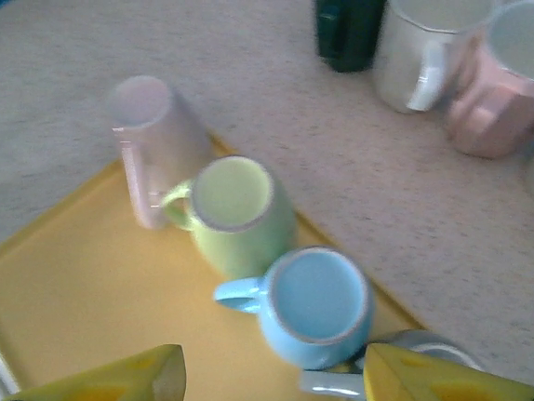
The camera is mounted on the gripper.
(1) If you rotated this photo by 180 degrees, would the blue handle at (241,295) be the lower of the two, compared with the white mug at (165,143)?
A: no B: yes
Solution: A
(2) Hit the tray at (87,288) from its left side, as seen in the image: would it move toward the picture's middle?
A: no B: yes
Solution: B
